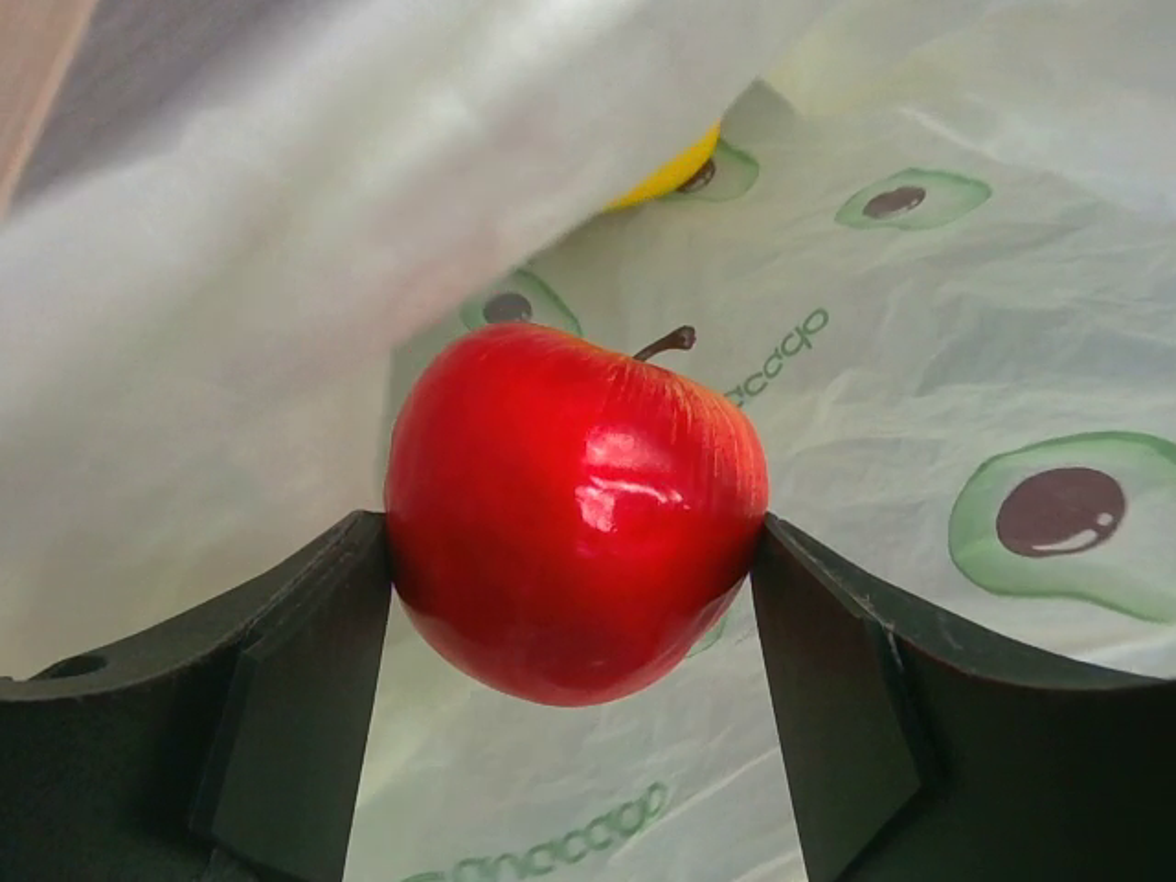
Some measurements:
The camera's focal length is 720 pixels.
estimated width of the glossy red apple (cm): 7
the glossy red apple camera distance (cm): 11
